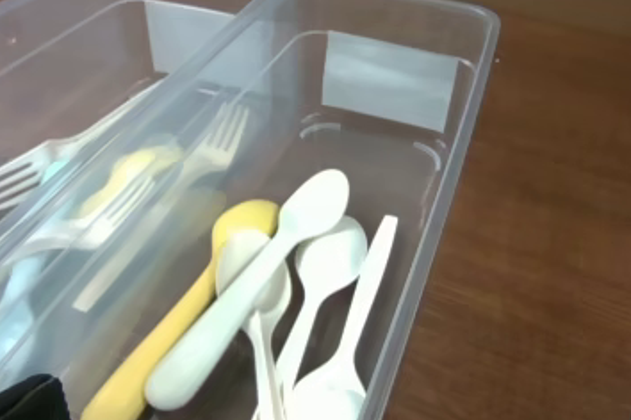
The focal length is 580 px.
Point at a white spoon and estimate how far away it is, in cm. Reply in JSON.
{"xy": [312, 209], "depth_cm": 31.7}
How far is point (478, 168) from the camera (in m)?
0.39
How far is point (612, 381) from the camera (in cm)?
27.2
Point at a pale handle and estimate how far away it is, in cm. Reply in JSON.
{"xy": [179, 376], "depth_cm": 24.3}
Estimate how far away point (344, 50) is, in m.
0.39
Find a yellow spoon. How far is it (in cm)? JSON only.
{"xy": [114, 408], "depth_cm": 23.8}
